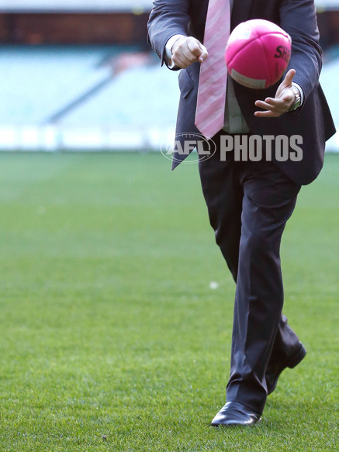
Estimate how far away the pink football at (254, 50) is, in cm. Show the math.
Edges: (259, 19), (259, 89)
Real size ≈ 27.1 cm
Apparent size = 89 − 19 = 70 px
Focal length ≈ 1680 px
Distance = focal length × real size ÷ apparent size = 1680 × 27.1 ÷ 70 = 650.4 cm
